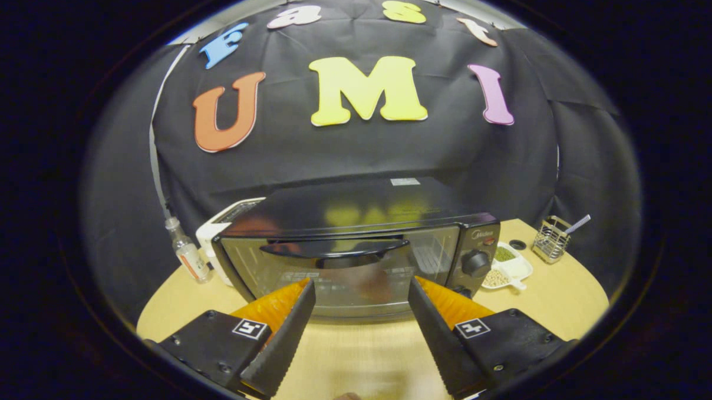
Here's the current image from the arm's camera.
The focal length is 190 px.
- Let me know whether the white toaster at (216, 228) is farther from the camera than 70 centimetres.
- Nope.
- How far does the camera sit from the divided dish at (508, 270) in centimetres?
- 26.4 centimetres.
- distance from the toaster oven at (358, 252) to the divided dish at (508, 270) in centimetres?
- 35.0 centimetres.
- In this picture, how far from the camera is the toaster oven at (358, 252) in centimetres?
- 14.6 centimetres.
